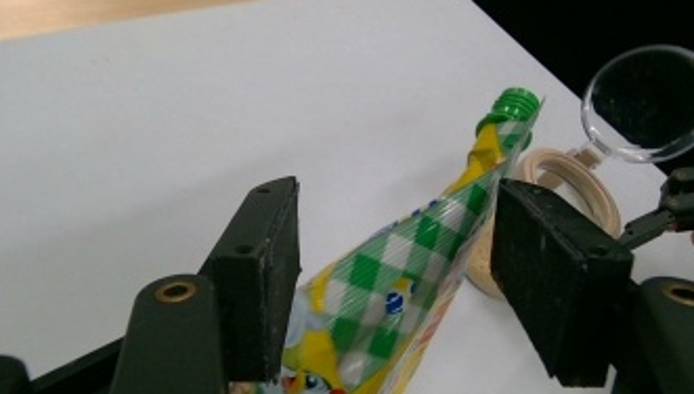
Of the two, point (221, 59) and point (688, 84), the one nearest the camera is point (688, 84).
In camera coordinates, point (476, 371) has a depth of 30.6 centimetres.
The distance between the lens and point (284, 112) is 37.9 centimetres.
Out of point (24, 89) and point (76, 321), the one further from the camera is point (24, 89).
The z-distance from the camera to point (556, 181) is 33.9 centimetres.
